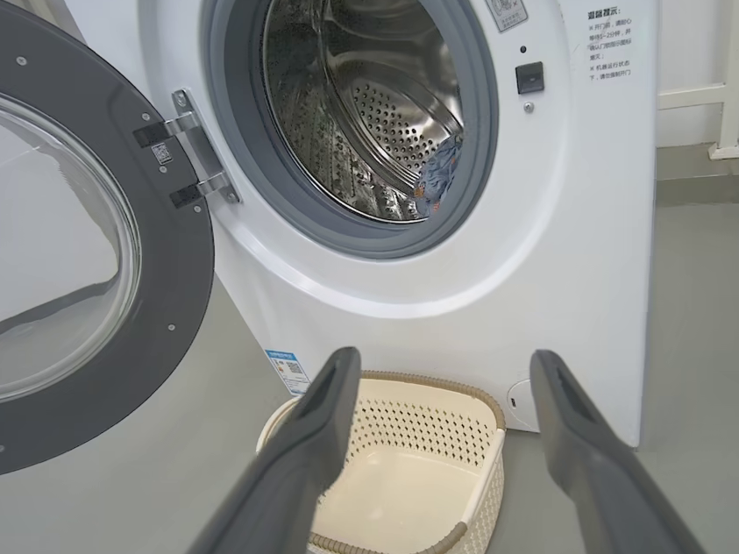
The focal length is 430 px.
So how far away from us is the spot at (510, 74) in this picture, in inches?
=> 13.2 in
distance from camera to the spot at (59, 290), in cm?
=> 46.0 cm
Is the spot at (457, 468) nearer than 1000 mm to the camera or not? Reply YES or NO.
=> YES
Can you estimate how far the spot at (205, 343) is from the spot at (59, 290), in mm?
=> 647 mm
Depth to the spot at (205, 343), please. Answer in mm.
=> 1085 mm
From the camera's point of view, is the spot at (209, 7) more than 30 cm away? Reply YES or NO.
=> YES
